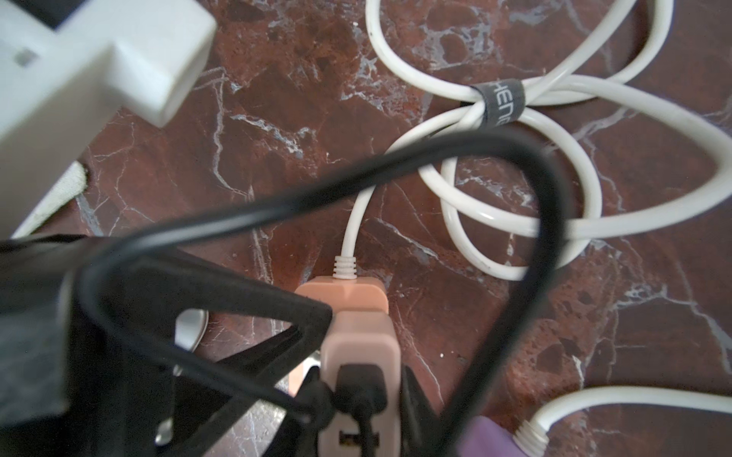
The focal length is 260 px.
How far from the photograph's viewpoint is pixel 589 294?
0.486 ft

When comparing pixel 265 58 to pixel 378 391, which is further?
pixel 265 58

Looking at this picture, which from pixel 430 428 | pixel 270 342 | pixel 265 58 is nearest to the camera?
pixel 430 428

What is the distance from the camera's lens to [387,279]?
0.157 m

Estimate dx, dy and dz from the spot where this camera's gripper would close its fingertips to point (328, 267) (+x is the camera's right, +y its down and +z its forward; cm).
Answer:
(-1.9, -2.9, 6.4)

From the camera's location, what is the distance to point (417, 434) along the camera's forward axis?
0.210 ft

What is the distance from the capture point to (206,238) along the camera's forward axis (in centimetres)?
6.5

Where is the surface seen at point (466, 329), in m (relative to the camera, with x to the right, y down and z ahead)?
(0.064, 0.055, 0.151)

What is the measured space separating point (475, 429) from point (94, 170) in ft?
0.931

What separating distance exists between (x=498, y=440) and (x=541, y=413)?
3.0 cm

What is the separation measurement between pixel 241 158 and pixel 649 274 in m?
0.253

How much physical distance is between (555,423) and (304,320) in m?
0.153

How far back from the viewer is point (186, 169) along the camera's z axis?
17.1cm

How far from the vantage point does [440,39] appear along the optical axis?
0.546 ft

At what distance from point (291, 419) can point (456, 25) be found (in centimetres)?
21.3

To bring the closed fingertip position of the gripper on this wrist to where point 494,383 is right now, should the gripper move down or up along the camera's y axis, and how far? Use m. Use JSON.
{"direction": "down", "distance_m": 0.032}

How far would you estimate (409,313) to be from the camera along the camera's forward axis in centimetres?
15.4

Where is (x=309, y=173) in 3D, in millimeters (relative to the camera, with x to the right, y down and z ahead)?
(-31, -34, 165)

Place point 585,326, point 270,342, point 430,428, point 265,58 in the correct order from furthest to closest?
1. point 265,58
2. point 585,326
3. point 270,342
4. point 430,428

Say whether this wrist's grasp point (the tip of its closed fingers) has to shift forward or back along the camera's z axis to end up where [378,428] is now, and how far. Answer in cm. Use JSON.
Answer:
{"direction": "back", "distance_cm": 2.0}

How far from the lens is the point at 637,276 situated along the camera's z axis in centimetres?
14.7

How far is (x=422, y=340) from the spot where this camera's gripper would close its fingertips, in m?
0.069

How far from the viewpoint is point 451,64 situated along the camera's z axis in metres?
0.165

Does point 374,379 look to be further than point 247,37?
No

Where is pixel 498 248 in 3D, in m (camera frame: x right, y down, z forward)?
(0.085, 0.010, 0.154)

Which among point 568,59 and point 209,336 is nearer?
point 568,59

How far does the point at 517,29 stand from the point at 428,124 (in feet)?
0.281
